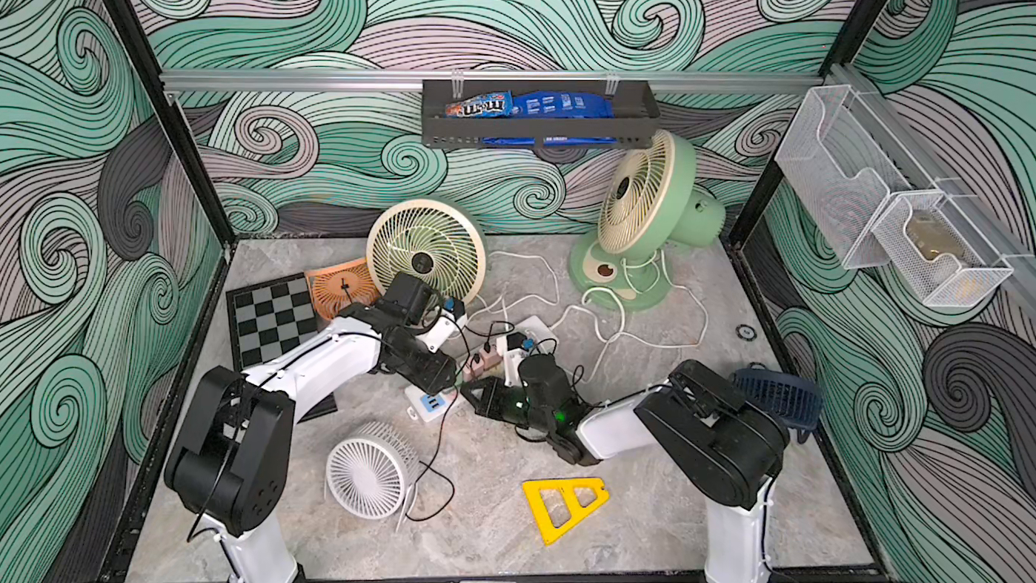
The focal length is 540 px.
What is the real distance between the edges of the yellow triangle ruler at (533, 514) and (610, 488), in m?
0.132
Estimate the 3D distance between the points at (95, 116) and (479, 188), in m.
0.703
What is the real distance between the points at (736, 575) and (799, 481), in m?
0.362
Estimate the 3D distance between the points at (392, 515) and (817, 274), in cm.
87.6
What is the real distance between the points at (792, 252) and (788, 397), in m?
0.383
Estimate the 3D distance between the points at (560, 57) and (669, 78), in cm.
20.1
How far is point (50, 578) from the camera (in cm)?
74.5
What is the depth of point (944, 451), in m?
0.756
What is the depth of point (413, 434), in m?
0.933
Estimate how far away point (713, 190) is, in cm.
118.8
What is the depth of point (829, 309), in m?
0.983
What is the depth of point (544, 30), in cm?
91.8
